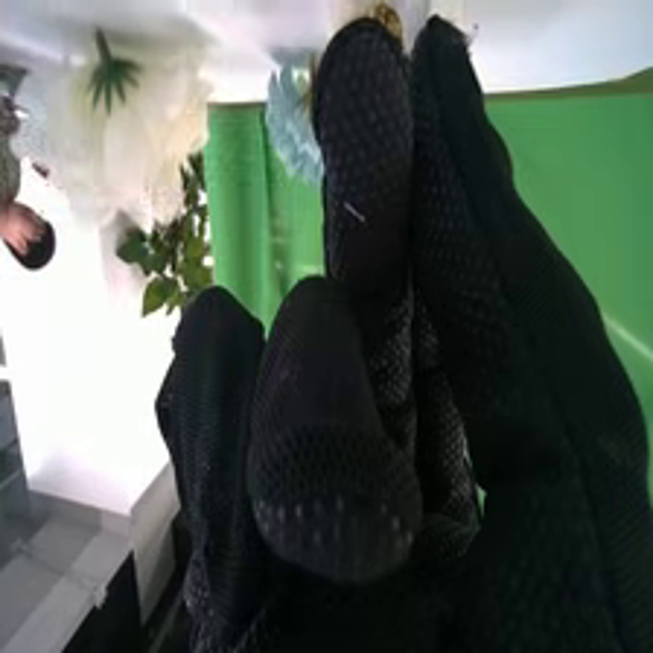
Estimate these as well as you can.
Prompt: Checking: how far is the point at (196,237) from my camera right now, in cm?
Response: approximately 268.0 centimeters

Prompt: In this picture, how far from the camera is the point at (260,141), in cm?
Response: approximately 124.1 centimeters

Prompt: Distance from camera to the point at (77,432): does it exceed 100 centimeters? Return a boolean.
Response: true

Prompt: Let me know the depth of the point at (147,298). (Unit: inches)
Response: approximately 101.0 inches

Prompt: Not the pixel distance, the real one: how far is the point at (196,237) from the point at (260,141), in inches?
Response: approximately 65.3 inches

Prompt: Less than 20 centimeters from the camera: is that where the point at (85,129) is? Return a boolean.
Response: true

